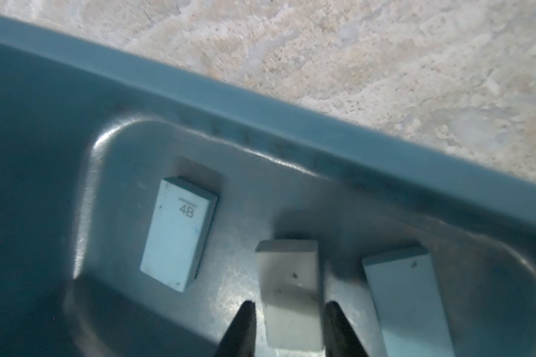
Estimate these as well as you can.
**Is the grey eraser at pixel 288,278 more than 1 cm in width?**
yes

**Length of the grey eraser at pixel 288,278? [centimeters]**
I make the grey eraser at pixel 288,278 about 4.4 cm.

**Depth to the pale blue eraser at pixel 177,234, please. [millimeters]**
Around 110 mm.

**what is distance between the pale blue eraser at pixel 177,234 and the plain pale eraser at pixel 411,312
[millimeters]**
They're about 100 mm apart.

